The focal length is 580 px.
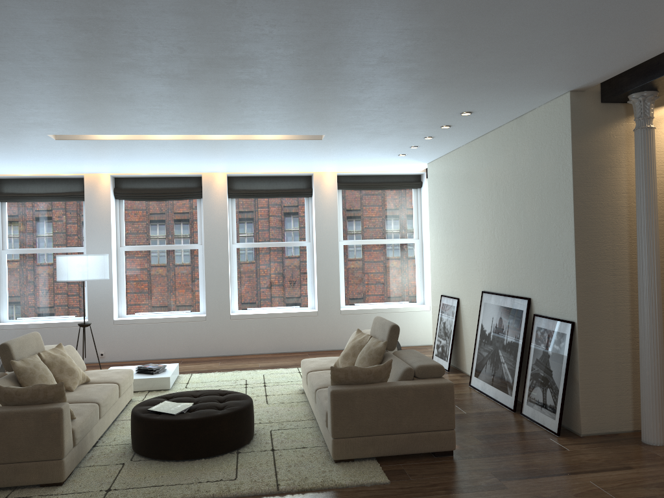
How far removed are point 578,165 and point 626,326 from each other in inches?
57.9

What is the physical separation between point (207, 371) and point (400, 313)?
3.44 m

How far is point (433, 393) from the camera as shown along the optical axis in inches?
179

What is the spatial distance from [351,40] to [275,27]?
0.52 m

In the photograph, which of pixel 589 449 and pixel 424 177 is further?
pixel 424 177

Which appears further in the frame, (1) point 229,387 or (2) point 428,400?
(1) point 229,387

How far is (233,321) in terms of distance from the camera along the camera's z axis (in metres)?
9.48

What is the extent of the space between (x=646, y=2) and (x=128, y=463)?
477 centimetres

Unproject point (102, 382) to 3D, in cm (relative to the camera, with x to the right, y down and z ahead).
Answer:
(-238, 138, 594)

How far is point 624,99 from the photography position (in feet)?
16.2

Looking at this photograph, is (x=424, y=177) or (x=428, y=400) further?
(x=424, y=177)

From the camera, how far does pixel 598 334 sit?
16.4 feet

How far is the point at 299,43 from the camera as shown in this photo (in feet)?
12.1

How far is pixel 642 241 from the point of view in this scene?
4745 millimetres

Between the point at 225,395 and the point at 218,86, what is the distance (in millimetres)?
2793

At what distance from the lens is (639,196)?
4.76m

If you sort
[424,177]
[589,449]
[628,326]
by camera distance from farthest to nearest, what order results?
[424,177], [628,326], [589,449]

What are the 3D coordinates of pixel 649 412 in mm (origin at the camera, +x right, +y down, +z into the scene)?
(2605, 1339, 4720)

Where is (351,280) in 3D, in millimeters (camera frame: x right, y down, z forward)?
(348, 553, 10112)

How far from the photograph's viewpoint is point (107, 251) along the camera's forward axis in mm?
9209

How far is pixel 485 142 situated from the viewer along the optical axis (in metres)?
6.79

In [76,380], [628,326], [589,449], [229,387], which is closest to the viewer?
[589,449]

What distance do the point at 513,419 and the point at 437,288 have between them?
332cm
